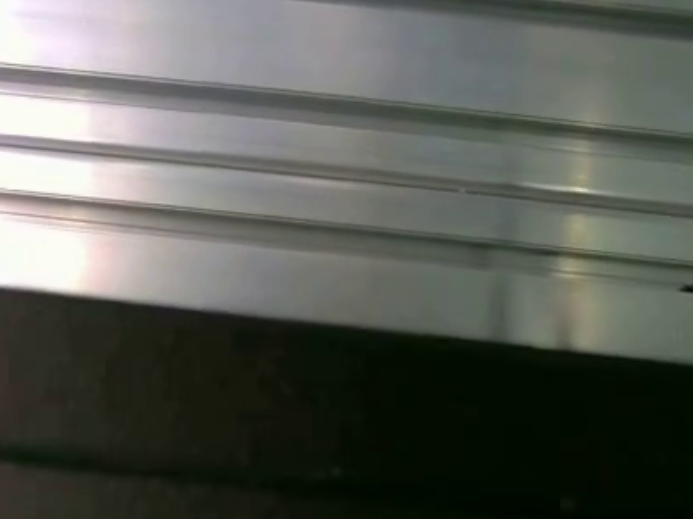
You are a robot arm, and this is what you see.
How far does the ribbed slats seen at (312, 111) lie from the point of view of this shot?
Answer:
0.220 metres
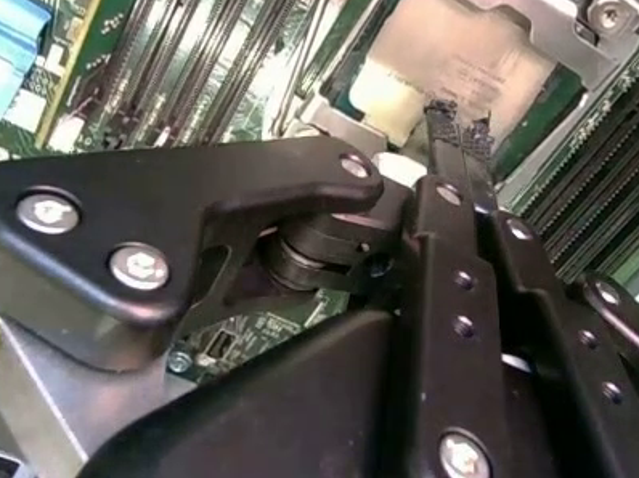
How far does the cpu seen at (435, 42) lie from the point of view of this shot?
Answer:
0.152 metres
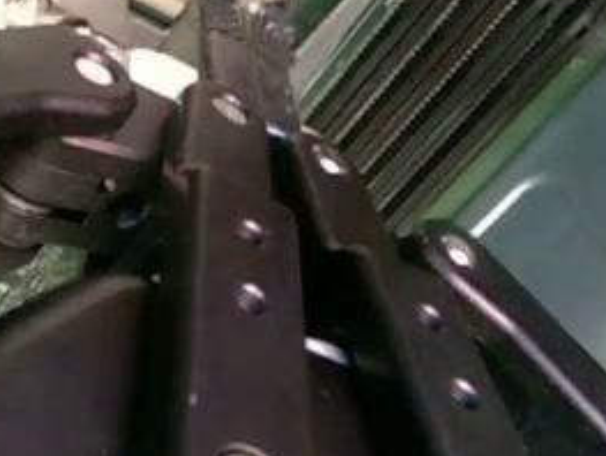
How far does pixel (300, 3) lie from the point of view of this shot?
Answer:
0.179 metres
